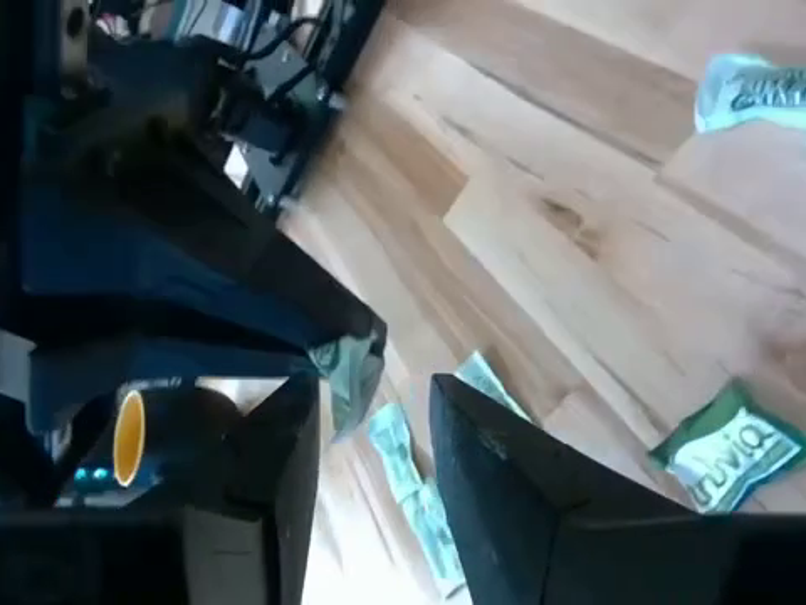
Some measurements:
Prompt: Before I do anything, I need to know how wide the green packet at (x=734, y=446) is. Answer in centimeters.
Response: Around 4.3 centimetres

